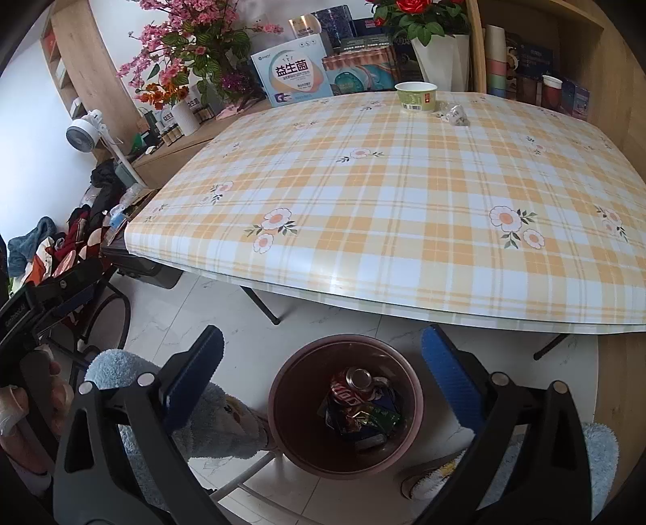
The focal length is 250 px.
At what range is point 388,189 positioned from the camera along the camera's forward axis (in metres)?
0.282

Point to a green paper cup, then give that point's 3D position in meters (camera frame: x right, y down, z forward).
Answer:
(416, 96), at (0.174, -0.304, 0.370)

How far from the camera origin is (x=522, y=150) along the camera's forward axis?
0.890ft

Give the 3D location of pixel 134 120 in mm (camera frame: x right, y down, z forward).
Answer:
(-1511, -1101, 1313)

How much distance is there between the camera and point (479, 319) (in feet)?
0.596

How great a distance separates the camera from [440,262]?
8.06 inches

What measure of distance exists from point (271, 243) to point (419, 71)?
2.771 feet

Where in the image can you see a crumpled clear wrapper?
(456, 115)

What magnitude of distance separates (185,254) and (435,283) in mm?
340

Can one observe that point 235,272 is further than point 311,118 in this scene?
No

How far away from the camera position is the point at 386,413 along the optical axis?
0.466 meters

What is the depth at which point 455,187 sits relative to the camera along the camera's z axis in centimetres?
25.5

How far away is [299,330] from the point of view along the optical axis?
74.9cm

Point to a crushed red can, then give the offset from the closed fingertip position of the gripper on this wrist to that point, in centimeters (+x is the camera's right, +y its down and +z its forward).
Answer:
(354, 387), offset (6.7, 24.8, 36.9)

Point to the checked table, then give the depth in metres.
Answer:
[403,194], 0.270 metres

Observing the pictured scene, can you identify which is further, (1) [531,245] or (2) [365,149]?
(2) [365,149]

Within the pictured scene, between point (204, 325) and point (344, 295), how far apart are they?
81.4 centimetres

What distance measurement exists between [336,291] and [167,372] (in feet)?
0.583

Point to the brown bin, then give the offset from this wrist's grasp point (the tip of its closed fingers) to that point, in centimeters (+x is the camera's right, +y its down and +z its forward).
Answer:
(282, 387), offset (-7.6, 19.8, 27.6)

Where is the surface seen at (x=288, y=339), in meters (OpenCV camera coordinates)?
(-0.108, 0.249, 0.740)

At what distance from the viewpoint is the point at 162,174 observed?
4.034 ft

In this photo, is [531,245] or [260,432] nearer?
[531,245]
